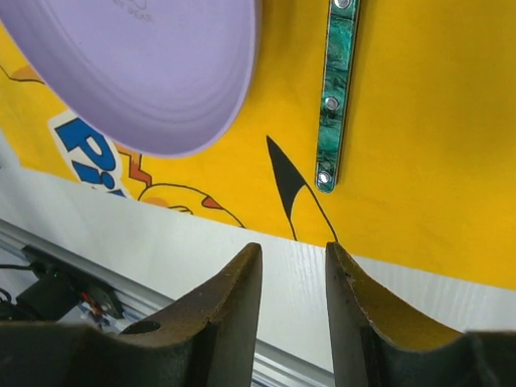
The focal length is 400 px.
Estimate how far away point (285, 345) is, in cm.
37.9
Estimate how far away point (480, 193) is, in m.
0.183
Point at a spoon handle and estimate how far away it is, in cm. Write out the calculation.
Position in the image: (338, 70)
Endpoints: (324, 69), (350, 71)
Apparent span = √((350 − 324)² + (71 − 69)²) = 26 px
Real span ≈ 1.2 cm
Depth = focal length × real span / apparent span = 400 × 1.2 / 26 = 18.5 cm
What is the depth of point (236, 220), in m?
0.291
